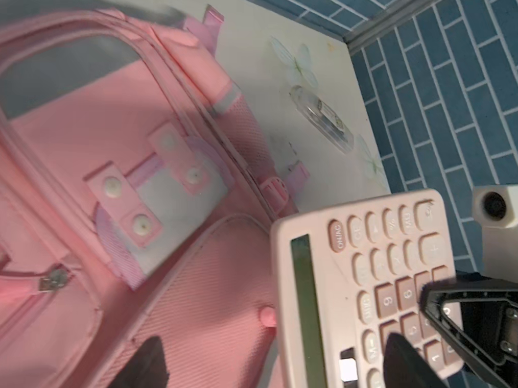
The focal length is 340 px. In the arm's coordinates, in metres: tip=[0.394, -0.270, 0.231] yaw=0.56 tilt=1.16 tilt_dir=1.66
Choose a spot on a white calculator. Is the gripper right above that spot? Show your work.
White calculator: at (358, 256)
Spot straight below the gripper: (58, 352)
Gap right in the image: about 0.114 m
Gap up in the image: about 0.046 m
Image right, in the arm's axes = (cos(yaw), sin(yaw)) = (cos(0.56), sin(0.56)) = (0.847, 0.531)
Image up, in the arm's axes = (-sin(yaw), cos(yaw)) = (-0.531, 0.847)
Move = gap right * image right + gap up * image up = 0.114 * (0.847, 0.531) + 0.046 * (-0.531, 0.847) = (0.072, 0.099) m
New position = tip + move = (0.394, -0.270) + (0.072, 0.099) = (0.466, -0.171) m
Distance to move = sqrt(0.072^2 + 0.099^2) = 0.122 m
Lined up (within 0.02 m)? 0.122 >= 0.02, so no
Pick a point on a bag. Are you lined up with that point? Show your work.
Bag: at (41, 194)
Spot straight below the gripper: (58, 352)
Gap right in the image: about -0.028 m
Gap up in the image: about 0.083 m
Image right, in the arm's axes = (cos(yaw), sin(yaw)) = (cos(0.56), sin(0.56)) = (0.847, 0.531)
Image up, in the arm's axes = (-sin(yaw), cos(yaw)) = (-0.531, 0.847)
Move = gap right * image right + gap up * image up = -0.028 * (0.847, 0.531) + 0.083 * (-0.531, 0.847) = (-0.068, 0.055) m
New position = tip + move = (0.394, -0.270) + (-0.068, 0.055) = (0.326, -0.215) m
Distance to move = sqrt((-0.068)^2 + 0.055^2) = 0.087 m
Lined up (within 0.02 m)? 0.087 >= 0.02, so no
